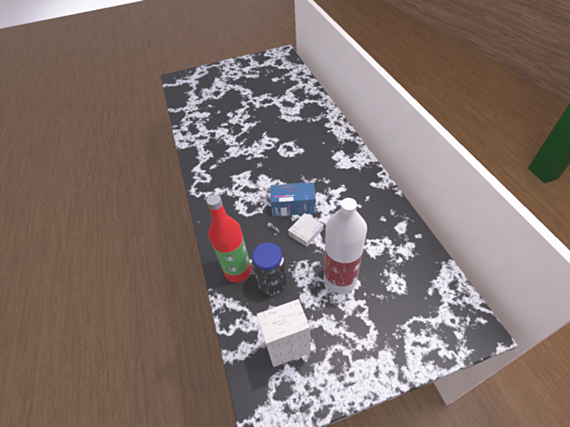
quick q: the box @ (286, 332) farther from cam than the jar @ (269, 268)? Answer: no
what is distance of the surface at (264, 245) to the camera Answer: Maybe 862 millimeters.
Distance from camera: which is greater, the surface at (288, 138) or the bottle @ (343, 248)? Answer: The surface at (288, 138) sits farther back.
